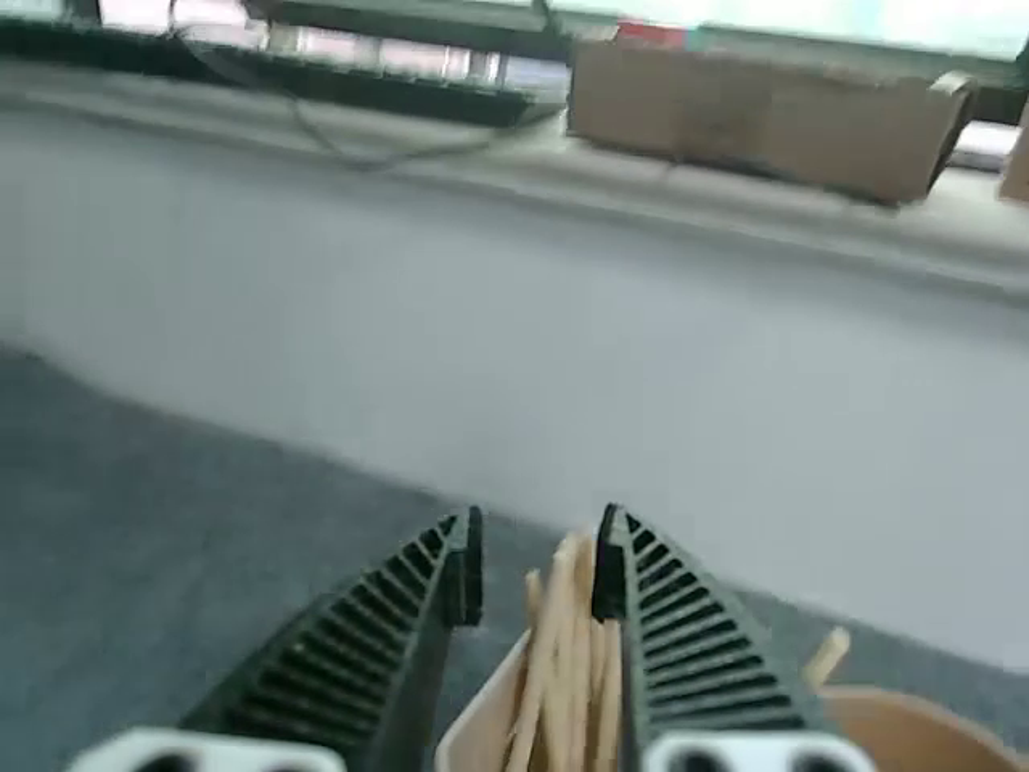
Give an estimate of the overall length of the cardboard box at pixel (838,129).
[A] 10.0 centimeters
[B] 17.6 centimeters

B

